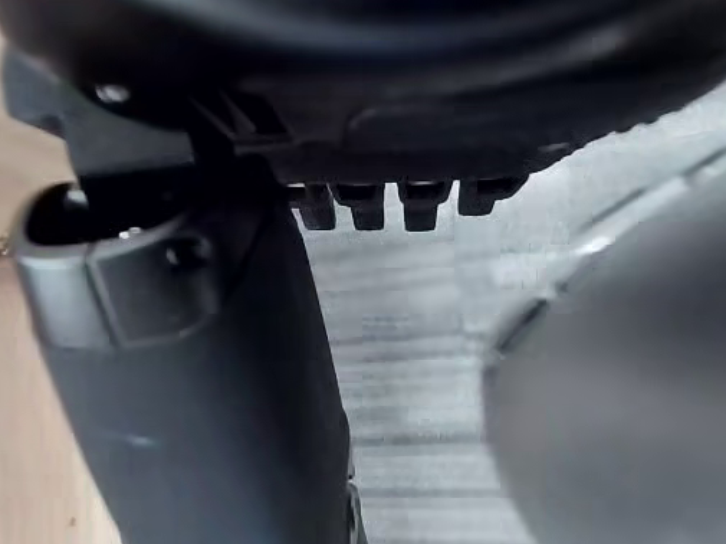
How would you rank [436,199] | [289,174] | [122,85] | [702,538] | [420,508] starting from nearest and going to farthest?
[122,85] < [289,174] < [436,199] < [702,538] < [420,508]

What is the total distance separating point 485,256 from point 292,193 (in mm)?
530

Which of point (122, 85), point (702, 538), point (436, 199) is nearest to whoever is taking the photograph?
point (122, 85)

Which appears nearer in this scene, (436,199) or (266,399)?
(266,399)

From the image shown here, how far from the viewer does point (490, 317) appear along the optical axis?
569 mm

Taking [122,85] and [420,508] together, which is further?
[420,508]

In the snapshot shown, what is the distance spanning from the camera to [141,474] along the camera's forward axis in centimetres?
5.9

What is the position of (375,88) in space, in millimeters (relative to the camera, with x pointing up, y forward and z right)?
(22, 54, 2)

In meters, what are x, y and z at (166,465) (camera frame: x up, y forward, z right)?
(-0.027, 0.059, -0.027)

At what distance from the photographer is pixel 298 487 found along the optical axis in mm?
71

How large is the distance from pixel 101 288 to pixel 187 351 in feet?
0.041

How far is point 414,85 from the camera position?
53mm

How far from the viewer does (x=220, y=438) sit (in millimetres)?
60

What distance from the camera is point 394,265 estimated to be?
62.3 cm

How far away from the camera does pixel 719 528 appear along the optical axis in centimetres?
13.6

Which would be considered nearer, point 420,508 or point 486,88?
point 486,88

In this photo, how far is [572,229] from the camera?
55.6 cm

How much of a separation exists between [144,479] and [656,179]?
632mm

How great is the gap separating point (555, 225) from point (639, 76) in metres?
0.555

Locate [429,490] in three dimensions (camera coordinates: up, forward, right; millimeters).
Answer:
(-290, 561, 88)

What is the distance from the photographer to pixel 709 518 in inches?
5.53

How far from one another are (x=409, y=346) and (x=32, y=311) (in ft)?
1.851

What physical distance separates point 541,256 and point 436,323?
0.161 meters
